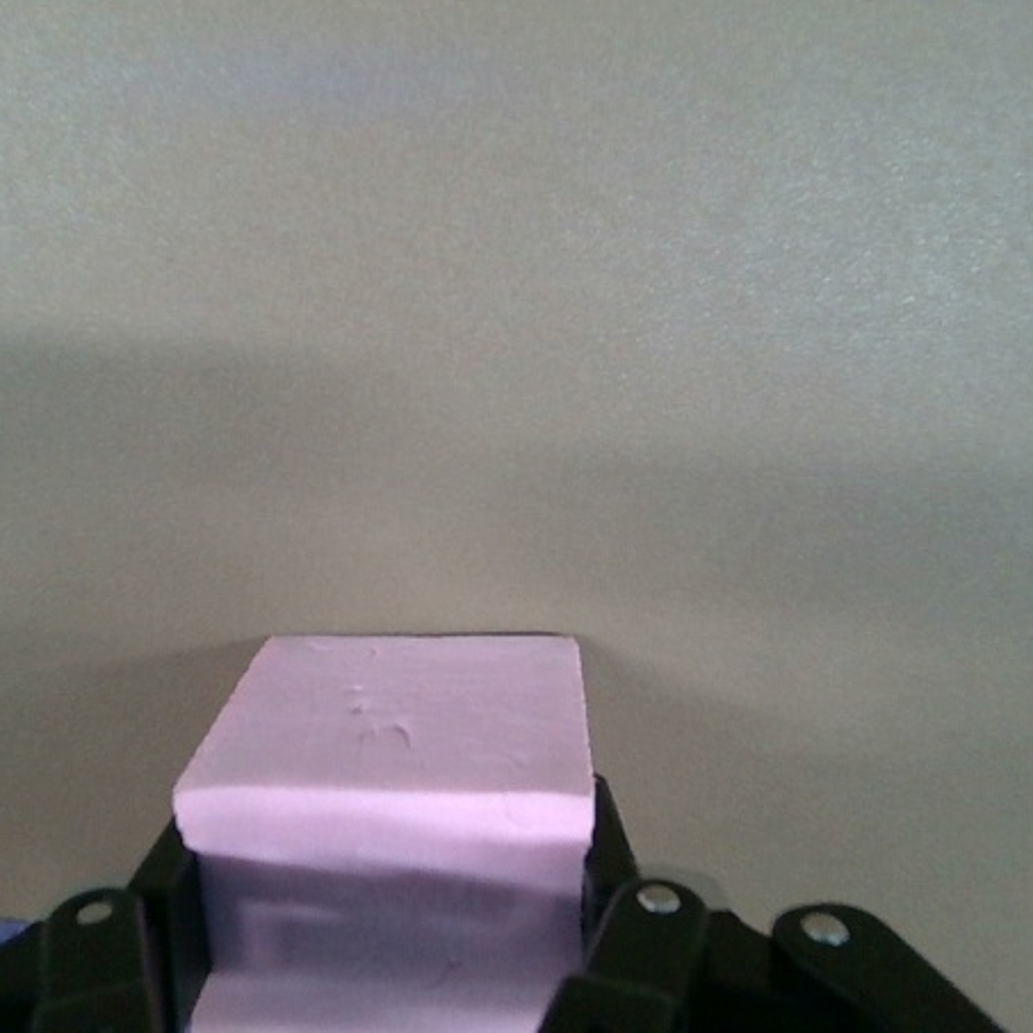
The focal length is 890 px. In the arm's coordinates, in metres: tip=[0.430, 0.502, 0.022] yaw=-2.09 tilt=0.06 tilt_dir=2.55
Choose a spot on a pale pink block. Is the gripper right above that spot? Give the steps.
Pale pink block: at (391, 794)
Spot straight below the gripper: (400, 810)
Offset right in the picture ≈ 0.001 m
Offset up in the picture ≈ 0.025 m
Picture right, in the arm's axes = (cos(yaw), sin(yaw)) = (cos(-2.09), sin(-2.09)) = (-0.496, -0.868)
Picture up, in the arm's axes = (-sin(yaw), cos(yaw)) = (0.868, -0.496)
Move = offset right × picture right + offset up × picture up = 0.001 × (-0.496, -0.868) + 0.025 × (0.868, -0.496) = (0.021, -0.013) m
Goal = tip + move = (0.430, 0.502) + (0.021, -0.013) = (0.451, 0.489) m
Length of the move = √(0.021² + (-0.013)²) = 0.025 m
Lined up (within 0.02 m)? 0.025 ≥ 0.02, so no
